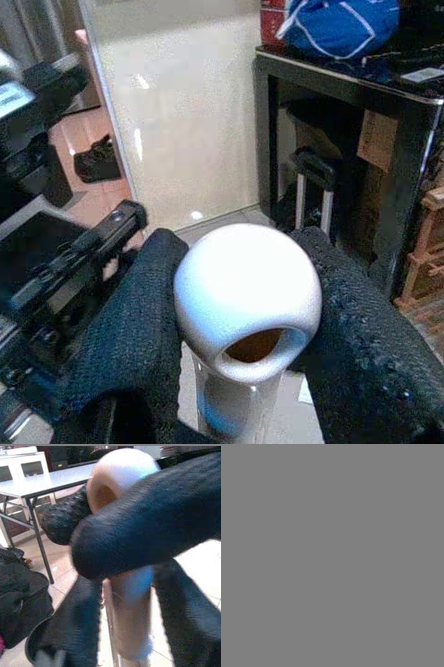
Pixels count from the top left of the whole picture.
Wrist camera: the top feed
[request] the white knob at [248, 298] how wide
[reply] My estimate is 3.1 centimetres.
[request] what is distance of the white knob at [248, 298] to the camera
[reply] Roughly 6.6 centimetres.
